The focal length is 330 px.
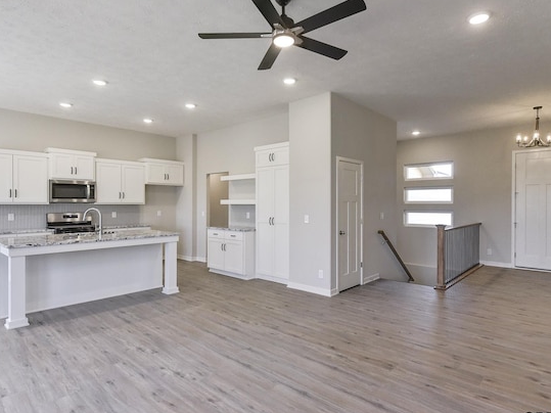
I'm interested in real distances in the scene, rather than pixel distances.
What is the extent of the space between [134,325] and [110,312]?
660mm

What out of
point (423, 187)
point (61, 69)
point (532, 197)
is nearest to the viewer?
point (61, 69)

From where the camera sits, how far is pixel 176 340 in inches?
129

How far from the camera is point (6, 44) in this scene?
11.0 feet

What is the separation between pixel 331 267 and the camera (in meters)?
4.90

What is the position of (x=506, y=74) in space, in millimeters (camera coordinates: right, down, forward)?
(2881, -1652, 4209)

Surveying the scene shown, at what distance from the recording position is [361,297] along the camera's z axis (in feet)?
15.9

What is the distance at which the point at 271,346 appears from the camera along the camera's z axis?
3198 millimetres

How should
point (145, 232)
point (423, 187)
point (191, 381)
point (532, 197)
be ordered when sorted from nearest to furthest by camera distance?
1. point (191, 381)
2. point (145, 232)
3. point (532, 197)
4. point (423, 187)

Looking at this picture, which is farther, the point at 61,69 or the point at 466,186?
the point at 466,186

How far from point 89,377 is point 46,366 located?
1.59ft

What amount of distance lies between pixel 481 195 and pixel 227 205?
5721mm

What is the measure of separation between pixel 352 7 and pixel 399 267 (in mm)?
5666

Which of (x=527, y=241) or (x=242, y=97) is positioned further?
(x=527, y=241)

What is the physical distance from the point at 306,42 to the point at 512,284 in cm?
543

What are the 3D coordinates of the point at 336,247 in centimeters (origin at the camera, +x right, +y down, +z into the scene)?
(92, 63, 499)

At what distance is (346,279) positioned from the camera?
5.23 m

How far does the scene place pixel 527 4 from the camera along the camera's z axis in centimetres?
276

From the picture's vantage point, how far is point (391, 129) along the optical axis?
657 centimetres

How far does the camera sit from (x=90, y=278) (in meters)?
4.45

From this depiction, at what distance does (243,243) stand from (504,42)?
4490 mm

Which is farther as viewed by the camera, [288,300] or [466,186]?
[466,186]

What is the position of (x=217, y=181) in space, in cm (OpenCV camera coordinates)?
(-140, -60, 783)
